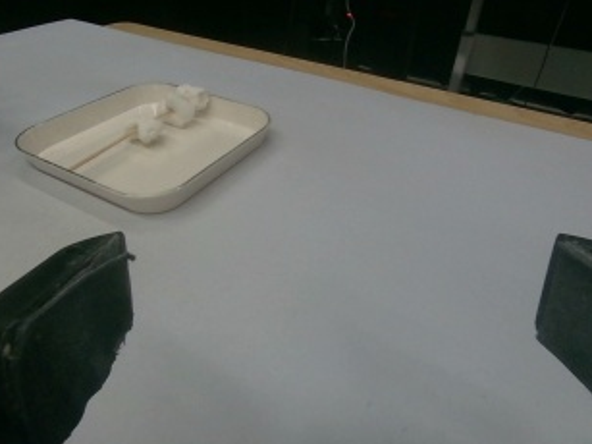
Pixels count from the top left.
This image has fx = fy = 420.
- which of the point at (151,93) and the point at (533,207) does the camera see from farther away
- the point at (151,93)
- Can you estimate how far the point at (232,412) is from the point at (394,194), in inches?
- 7.2 inches
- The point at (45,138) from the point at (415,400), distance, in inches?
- 12.4 inches
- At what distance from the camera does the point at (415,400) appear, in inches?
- 6.9 inches
